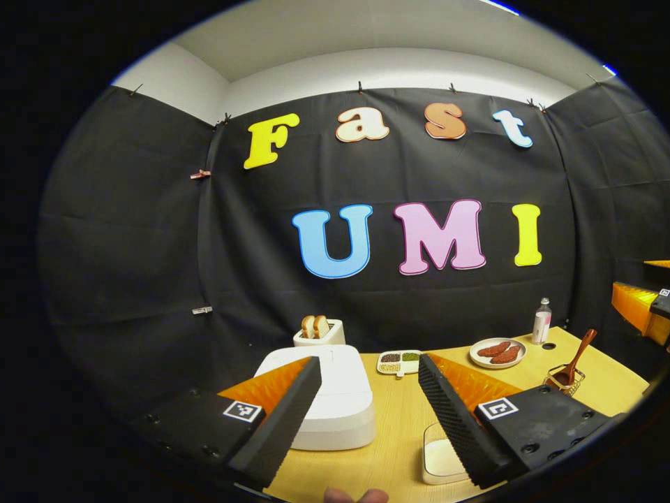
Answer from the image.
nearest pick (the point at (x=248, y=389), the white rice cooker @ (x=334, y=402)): The point at (x=248, y=389)
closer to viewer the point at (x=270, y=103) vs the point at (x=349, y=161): The point at (x=349, y=161)
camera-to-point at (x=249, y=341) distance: 93 cm
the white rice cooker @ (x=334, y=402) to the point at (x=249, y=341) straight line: 79 cm
